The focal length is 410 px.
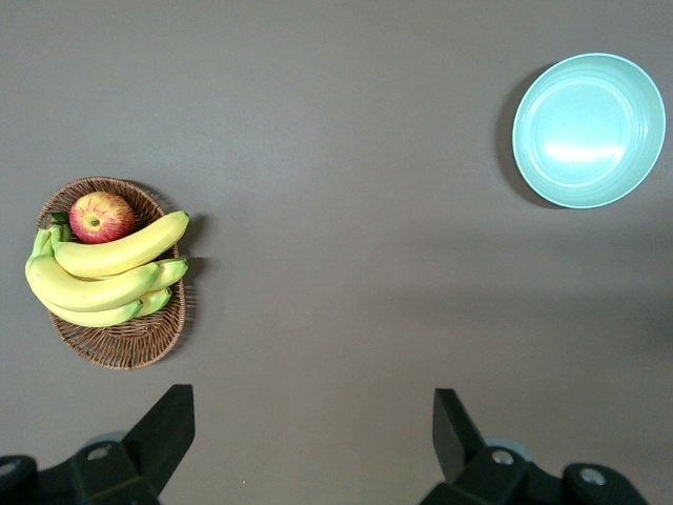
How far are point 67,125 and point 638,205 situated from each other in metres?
0.815

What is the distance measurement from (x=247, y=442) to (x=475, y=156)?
1.820ft

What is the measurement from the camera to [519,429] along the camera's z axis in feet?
2.059

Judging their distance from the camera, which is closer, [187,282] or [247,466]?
[187,282]

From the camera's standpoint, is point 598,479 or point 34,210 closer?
point 598,479

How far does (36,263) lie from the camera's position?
20.47 inches

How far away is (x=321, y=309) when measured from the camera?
606 millimetres

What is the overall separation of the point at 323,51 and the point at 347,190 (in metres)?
0.190

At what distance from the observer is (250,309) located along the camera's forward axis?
0.609 metres

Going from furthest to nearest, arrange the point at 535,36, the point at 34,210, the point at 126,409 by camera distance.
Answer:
the point at 126,409, the point at 34,210, the point at 535,36

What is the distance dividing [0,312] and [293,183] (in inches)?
19.51

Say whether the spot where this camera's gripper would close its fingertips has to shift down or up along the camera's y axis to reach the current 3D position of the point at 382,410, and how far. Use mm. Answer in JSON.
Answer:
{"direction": "down", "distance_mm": 176}

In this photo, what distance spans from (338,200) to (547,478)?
498 mm

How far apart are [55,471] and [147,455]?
2.2 centimetres

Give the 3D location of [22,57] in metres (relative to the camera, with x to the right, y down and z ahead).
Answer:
(-0.437, -0.275, 0.559)

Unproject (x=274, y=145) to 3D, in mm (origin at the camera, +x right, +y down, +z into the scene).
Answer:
(-91, -156, 570)

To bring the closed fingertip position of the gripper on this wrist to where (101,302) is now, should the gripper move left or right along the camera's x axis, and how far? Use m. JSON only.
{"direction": "left", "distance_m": 0.287}

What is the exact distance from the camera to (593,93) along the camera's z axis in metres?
0.541

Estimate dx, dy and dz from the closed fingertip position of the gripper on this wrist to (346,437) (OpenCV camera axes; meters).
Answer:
(0.021, 0.220, 0.473)

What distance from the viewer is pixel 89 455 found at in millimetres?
102

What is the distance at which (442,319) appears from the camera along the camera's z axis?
0.603m

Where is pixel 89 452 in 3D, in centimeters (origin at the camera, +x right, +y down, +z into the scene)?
(-6.4, 5.0, 10.3)

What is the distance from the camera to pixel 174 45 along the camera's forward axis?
1.809ft

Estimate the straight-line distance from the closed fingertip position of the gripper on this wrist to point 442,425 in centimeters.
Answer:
5.3

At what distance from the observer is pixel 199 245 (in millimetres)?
595

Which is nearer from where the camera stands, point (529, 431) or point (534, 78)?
point (534, 78)

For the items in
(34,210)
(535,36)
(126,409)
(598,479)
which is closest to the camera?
(598,479)
